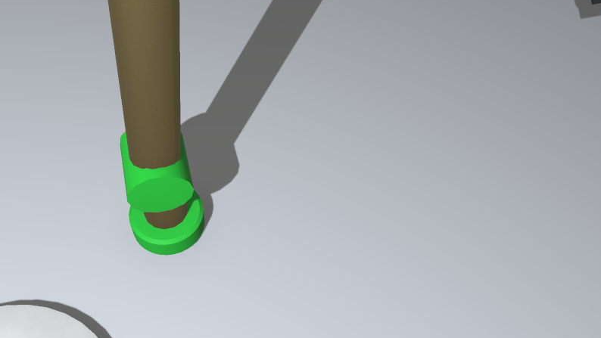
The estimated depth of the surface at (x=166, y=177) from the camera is 52.3 cm.
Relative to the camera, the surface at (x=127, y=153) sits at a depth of 54.6 cm.
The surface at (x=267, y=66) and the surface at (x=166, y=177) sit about 35.4 cm from each other.
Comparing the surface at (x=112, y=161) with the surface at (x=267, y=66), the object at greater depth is the surface at (x=267, y=66).
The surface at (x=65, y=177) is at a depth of 69.1 cm.
